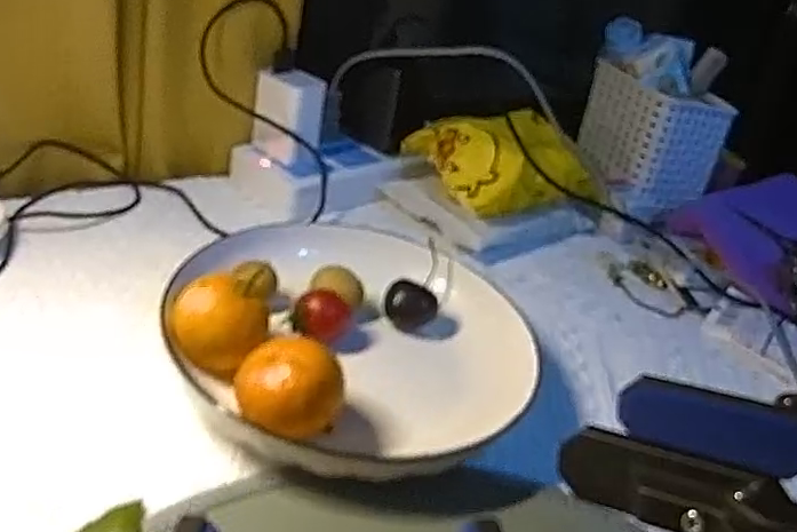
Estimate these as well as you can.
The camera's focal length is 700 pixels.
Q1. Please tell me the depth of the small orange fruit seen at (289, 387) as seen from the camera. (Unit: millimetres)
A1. 263

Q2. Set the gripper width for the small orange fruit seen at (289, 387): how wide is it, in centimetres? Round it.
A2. 4

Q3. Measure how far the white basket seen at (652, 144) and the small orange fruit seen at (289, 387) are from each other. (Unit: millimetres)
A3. 393

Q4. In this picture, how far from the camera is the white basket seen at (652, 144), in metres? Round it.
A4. 0.49

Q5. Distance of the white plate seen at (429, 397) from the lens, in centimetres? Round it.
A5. 32

